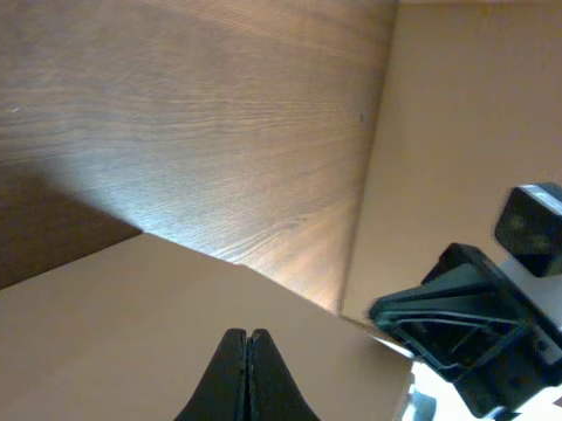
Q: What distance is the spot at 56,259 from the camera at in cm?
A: about 25.2 cm
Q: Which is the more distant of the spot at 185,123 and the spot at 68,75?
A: the spot at 185,123
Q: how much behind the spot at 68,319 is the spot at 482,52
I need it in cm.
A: about 62.2 cm
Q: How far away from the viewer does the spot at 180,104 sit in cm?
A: about 32.3 cm
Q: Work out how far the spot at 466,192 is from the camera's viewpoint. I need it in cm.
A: about 89.4 cm
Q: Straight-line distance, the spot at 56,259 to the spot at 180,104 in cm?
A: about 16.0 cm
